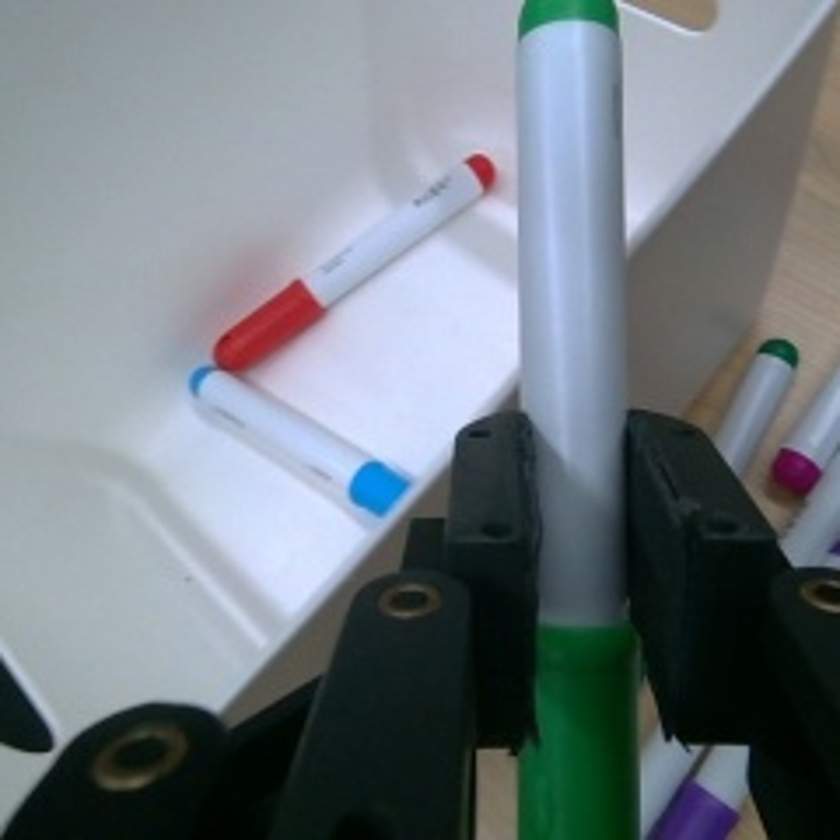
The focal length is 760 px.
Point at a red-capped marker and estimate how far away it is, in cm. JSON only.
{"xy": [292, 309], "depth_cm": 29.3}
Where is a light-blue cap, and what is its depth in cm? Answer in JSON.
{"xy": [379, 484], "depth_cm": 26.5}
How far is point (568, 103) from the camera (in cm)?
9.5
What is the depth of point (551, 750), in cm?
8.9
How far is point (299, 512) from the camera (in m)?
0.274
